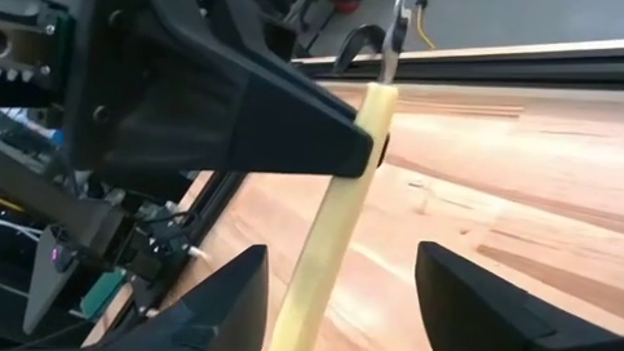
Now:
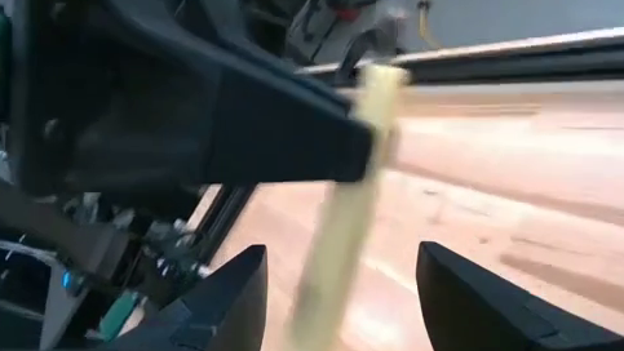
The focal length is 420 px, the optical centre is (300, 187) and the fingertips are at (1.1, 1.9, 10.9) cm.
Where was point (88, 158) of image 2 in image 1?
[126, 141]
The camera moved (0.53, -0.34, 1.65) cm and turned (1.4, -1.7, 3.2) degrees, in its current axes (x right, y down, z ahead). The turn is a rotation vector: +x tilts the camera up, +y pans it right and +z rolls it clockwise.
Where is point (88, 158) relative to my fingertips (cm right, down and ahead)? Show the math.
Same point in image 1: (126, 141)
Lens distortion: small
With the camera's turn undone = (126, 141) rotated by (-1.4, 1.7, -3.2) degrees = (139, 161)
Shift in x = 139 - 88 = 51 px
Pixels from centre = 139 - 300 = -161 px
Depth = (focal length * move right - pixels from centre * move ahead) / shift = (420 * 0.53 - (-161) * 1.65) / 51 = (222.6 - (-265.65)) / 51 = 488.25 / 51 = 9.6 cm
Right of the camera = (x - centre x) * depth / focal length = (88 - 300) * 9.6 / 420 = -4.8 cm
Down from the camera = (y - centre y) * depth / focal length = (158 - 187) * 9.6 / 420 = -0.7 cm
From the fingertips = (right, down, depth) - fingertips = (-4.8, -0.7, 9.6) - (1.1, 1.9, 10.9) = (-5.9, -2.6, -1.3) cm
Between the fingers? no
